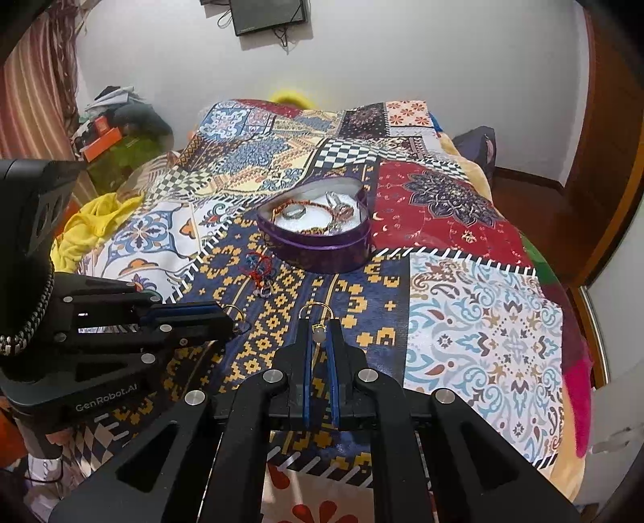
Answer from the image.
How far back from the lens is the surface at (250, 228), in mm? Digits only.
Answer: 250
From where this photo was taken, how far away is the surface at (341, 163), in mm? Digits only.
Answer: 321
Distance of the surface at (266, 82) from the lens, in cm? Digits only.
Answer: 113.6
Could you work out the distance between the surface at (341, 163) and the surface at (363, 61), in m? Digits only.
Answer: 1.182
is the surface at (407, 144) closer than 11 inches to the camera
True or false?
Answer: False
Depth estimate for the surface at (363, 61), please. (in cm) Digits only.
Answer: 97.6
